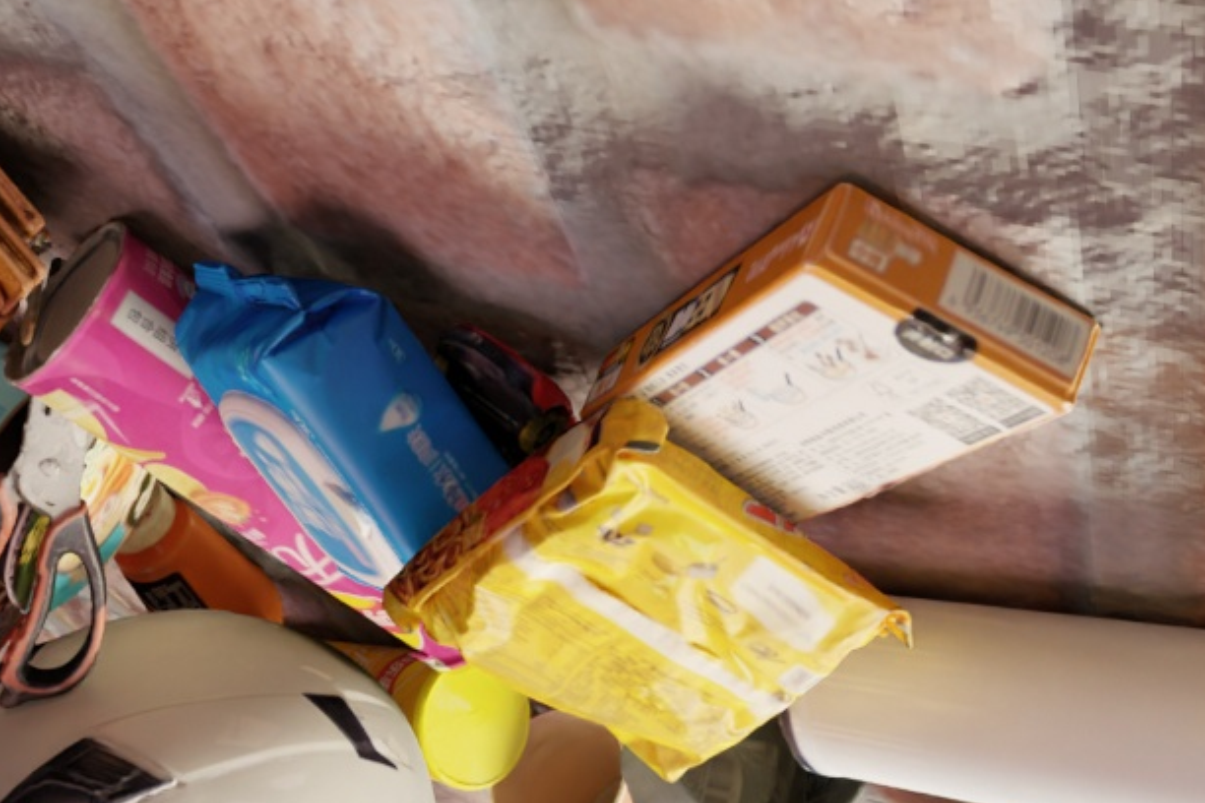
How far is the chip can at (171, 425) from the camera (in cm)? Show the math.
Edge pixels: (7, 362), (408, 638)
True size across the view: about 18.2 cm
Apparent size = sqrt((408 - 7)^2 + (638 - 362)^2) = 487 px
Focal length: about 1810 px
Depth = focal length * true size / apparent size = 1810 * 18.2 / 487 = 67.6 cm
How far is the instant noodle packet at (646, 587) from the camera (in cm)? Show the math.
Edge pixels: (387, 587), (909, 634)
True size across the view: about 15.9 cm
Apparent size = sqrt((909 - 387)^2 + (634 - 587)^2) = 524 px
Depth = focal length * true size / apparent size = 1810 * 15.9 / 524 = 54.9 cm
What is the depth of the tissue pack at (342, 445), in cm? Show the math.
Edge pixels: (196, 263), (422, 547)
True size across the view: about 12.0 cm
Apparent size = sqrt((422 - 196)^2 + (547 - 263)^2) = 363 px
Depth = focal length * true size / apparent size = 1810 * 12.0 / 363 = 59.8 cm
